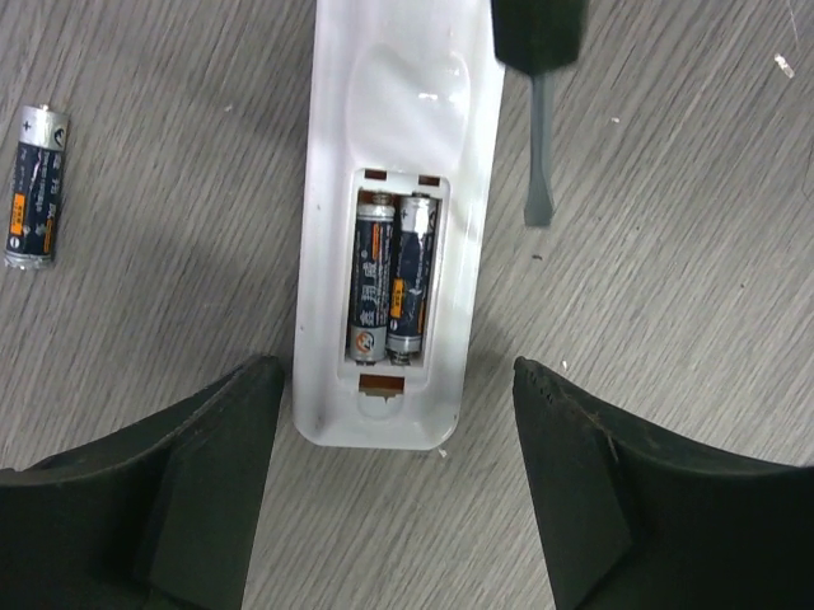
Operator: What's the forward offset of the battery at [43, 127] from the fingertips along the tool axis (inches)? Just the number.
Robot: 1.3
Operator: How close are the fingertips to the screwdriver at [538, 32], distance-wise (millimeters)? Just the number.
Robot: 102
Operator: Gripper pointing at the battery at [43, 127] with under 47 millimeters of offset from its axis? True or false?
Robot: False.
